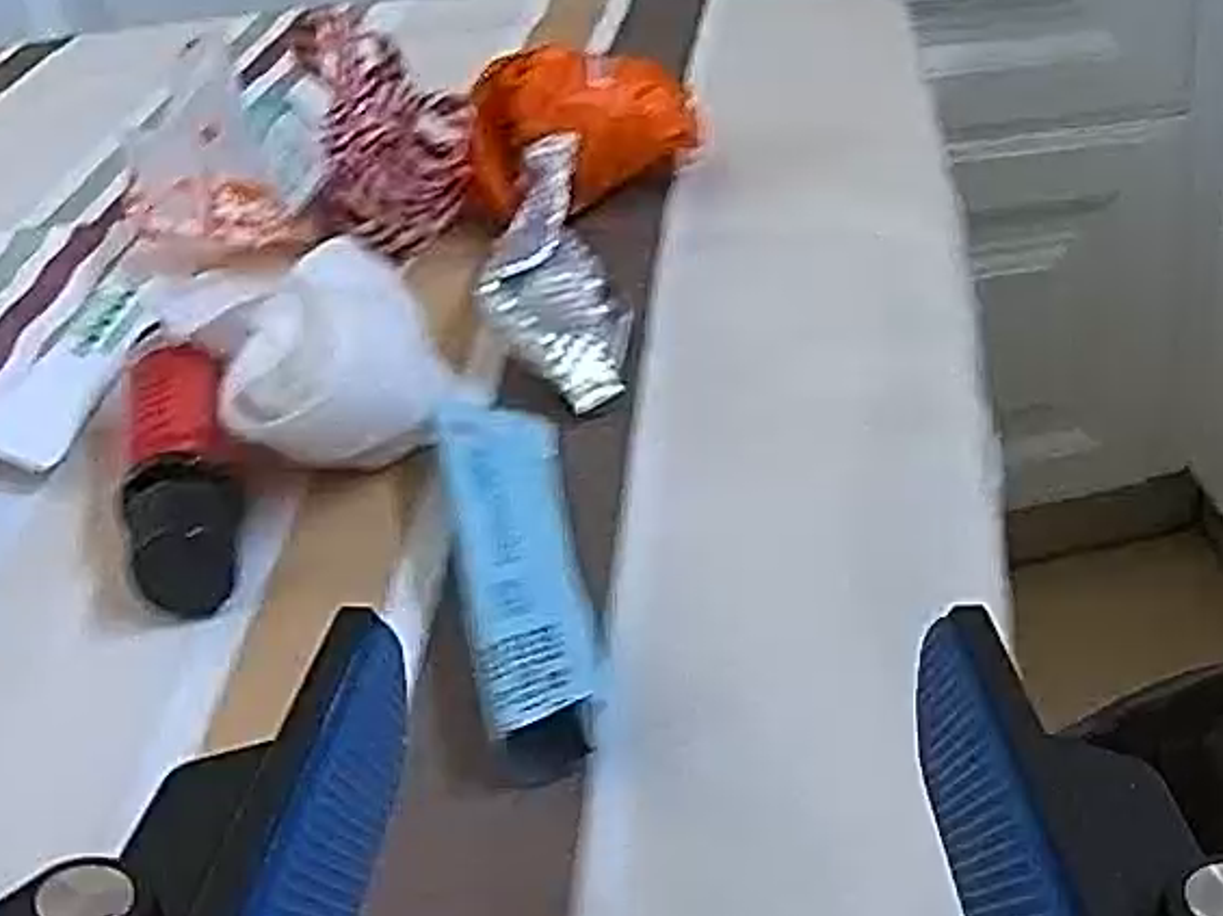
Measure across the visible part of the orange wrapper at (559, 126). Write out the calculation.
True size ~ 5.7 cm
Endpoints: (469, 143), (693, 102)
Size in pixels = sqrt((693 - 469)**2 + (143 - 102)**2) = 228 px
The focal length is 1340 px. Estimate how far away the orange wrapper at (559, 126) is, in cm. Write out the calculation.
Distance = focal length * true size / size in pixels = 1340 * 5.7 / 228 = 33.5 cm
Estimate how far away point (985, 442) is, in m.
0.245
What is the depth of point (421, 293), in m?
0.310
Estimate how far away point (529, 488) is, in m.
0.224
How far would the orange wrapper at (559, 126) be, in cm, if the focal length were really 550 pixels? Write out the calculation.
Distance = focal length * true size / size in pixels = 550 * 5.7 / 228 = 13.8 cm
